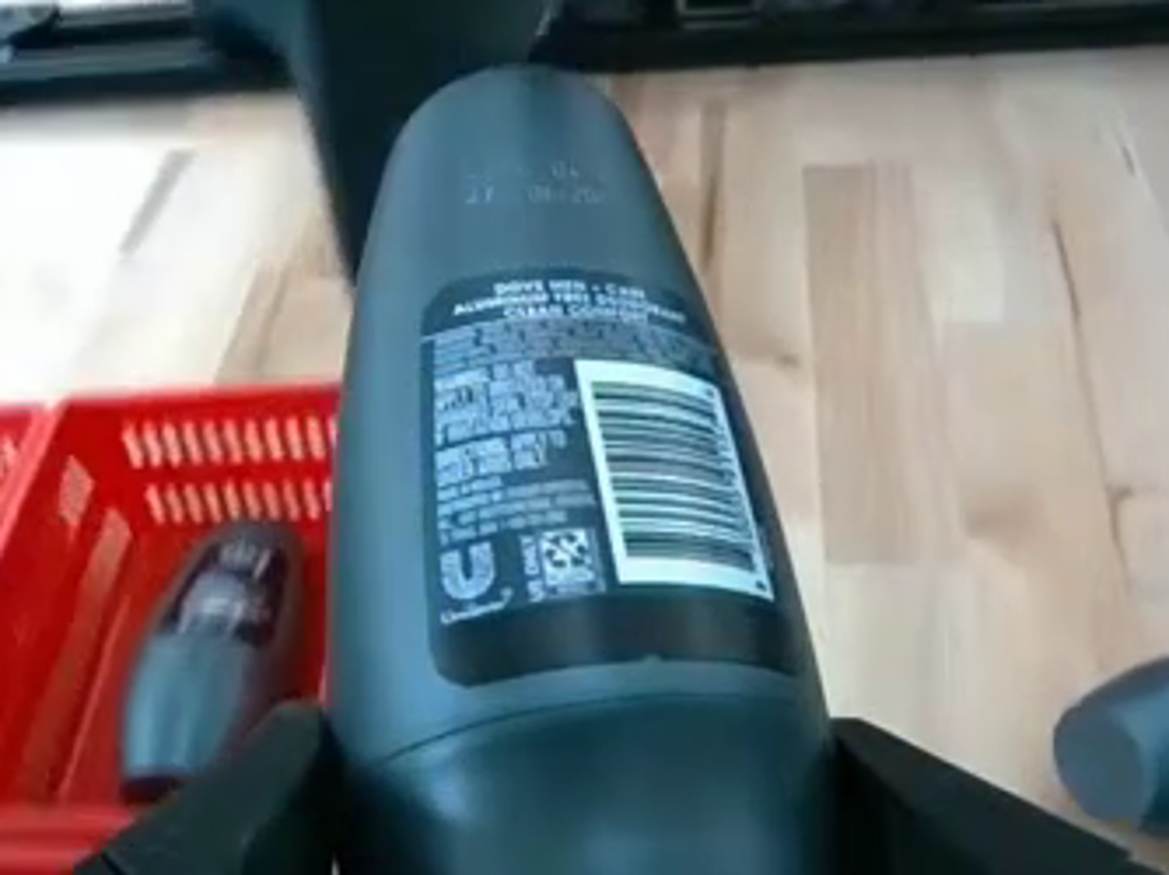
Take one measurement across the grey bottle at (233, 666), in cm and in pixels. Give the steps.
Real span ≈ 4.1 cm
Edges: (143, 644), (283, 679)
Span in the image = √((283 − 143)² + (679 − 644)²) = 144 px
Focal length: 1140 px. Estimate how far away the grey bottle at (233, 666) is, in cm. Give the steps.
Depth = focal length × real span / span in the image = 1140 × 4.1 / 144 = 32.5 cm
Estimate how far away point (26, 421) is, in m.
0.37
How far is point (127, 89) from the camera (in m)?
0.60
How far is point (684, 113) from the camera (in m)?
0.53
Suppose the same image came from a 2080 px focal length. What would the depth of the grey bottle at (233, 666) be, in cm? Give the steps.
Depth = focal length × real span / span in the image = 2080 × 4.1 / 144 = 59.2 cm
